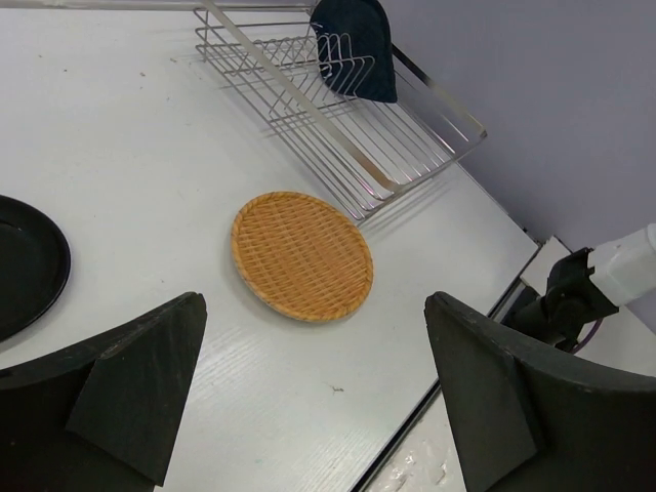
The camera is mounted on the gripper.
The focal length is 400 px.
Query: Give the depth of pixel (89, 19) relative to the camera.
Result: 55.6 cm
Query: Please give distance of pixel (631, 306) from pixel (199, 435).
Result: 80.7 cm
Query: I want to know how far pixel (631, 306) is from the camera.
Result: 75.7 cm
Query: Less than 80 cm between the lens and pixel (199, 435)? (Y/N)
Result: Y
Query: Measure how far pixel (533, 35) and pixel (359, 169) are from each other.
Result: 39.4 cm
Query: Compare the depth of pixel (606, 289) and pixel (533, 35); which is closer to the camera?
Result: pixel (606, 289)
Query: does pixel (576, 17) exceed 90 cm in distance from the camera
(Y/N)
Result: N
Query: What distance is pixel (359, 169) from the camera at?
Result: 63.5 cm
